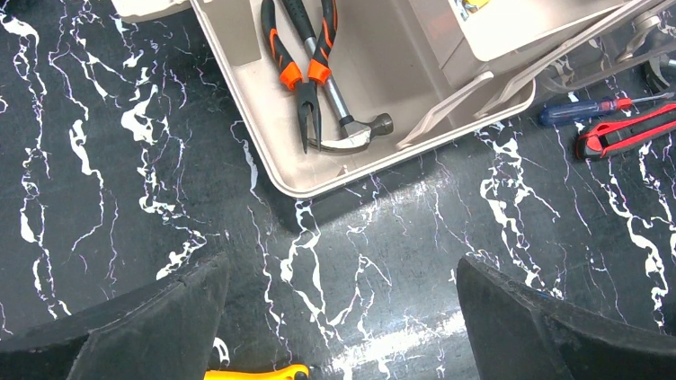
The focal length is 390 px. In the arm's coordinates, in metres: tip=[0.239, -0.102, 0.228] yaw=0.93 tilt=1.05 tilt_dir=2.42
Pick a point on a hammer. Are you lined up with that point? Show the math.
Hammer: at (354, 132)
Spot straight below the gripper: (310, 273)
Error right in the image: about 0.038 m
Error up in the image: about 0.130 m
Image right, in the arm's axes = (cos(yaw), sin(yaw)) = (cos(0.93), sin(0.93)) = (0.598, 0.802)
Image up, in the arm's axes = (-sin(yaw), cos(yaw)) = (-0.802, 0.598)
Move = error right * image right + error up * image up = 0.038 * (0.598, 0.802) + 0.130 * (-0.802, 0.598) = (-0.082, 0.108) m
Target = tip + move = (0.239, -0.102) + (-0.082, 0.108) = (0.157, 0.006) m
Distance to move = sqrt((-0.082)^2 + 0.108^2) = 0.136 m
Lined up (within 0.02 m)? 0.136 >= 0.02, so no
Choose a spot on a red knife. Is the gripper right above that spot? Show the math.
Red knife: at (639, 128)
Spot straight below the gripper: (310, 273)
Error right in the image: about 0.354 m
Error up in the image: about 0.158 m
Image right, in the arm's axes = (cos(yaw), sin(yaw)) = (cos(0.93), sin(0.93)) = (0.598, 0.802)
Image up, in the arm's axes = (-sin(yaw), cos(yaw)) = (-0.802, 0.598)
Move = error right * image right + error up * image up = 0.354 * (0.598, 0.802) + 0.158 * (-0.802, 0.598) = (0.085, 0.378) m
Target = tip + move = (0.239, -0.102) + (0.085, 0.378) = (0.324, 0.276) m
Distance to move = sqrt(0.085^2 + 0.378^2) = 0.387 m
Lined up (within 0.02 m)? 0.387 >= 0.02, so no
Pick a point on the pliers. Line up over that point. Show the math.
Pliers: at (290, 65)
Spot straight below the gripper: (310, 273)
Error right in the image: about -0.023 m
Error up in the image: about 0.188 m
Image right, in the arm's axes = (cos(yaw), sin(yaw)) = (cos(0.93), sin(0.93)) = (0.598, 0.802)
Image up, in the arm's axes = (-sin(yaw), cos(yaw)) = (-0.802, 0.598)
Move = error right * image right + error up * image up = -0.023 * (0.598, 0.802) + 0.188 * (-0.802, 0.598) = (-0.165, 0.094) m
Target = tip + move = (0.239, -0.102) + (-0.165, 0.094) = (0.074, -0.008) m
Distance to move = sqrt((-0.165)^2 + 0.094^2) = 0.190 m
Lined up already (within 0.02 m)? 0.190 >= 0.02, so no
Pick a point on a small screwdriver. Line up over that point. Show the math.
Small screwdriver: at (594, 109)
Spot straight below the gripper: (310, 273)
Error right in the image: about 0.298 m
Error up in the image: about 0.175 m
Image right, in the arm's axes = (cos(yaw), sin(yaw)) = (cos(0.93), sin(0.93)) = (0.598, 0.802)
Image up, in the arm's axes = (-sin(yaw), cos(yaw)) = (-0.802, 0.598)
Move = error right * image right + error up * image up = 0.298 * (0.598, 0.802) + 0.175 * (-0.802, 0.598) = (0.038, 0.344) m
Target = tip + move = (0.239, -0.102) + (0.038, 0.344) = (0.277, 0.242) m
Distance to move = sqrt(0.038^2 + 0.344^2) = 0.346 m
Lined up already (within 0.02 m)? 0.346 >= 0.02, so no
